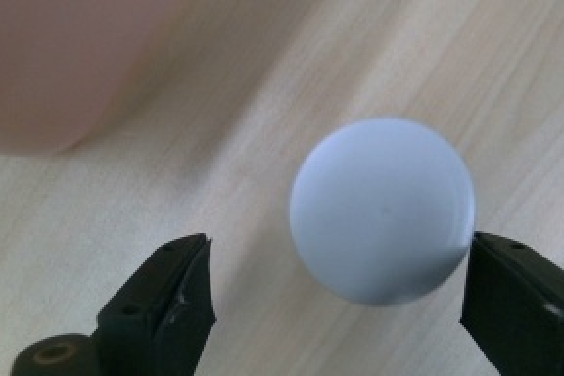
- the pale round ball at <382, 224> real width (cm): 4
